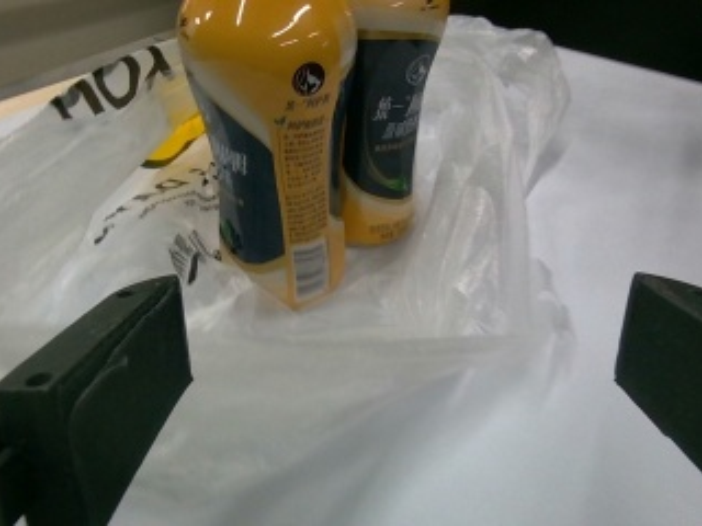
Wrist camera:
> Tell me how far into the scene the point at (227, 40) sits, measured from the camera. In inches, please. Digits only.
5.9
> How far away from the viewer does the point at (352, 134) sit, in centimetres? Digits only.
22.1
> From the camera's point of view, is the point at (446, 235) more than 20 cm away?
yes
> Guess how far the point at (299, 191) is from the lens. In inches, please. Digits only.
7.5
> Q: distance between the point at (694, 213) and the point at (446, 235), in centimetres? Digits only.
17.5
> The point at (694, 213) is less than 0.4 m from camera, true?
yes
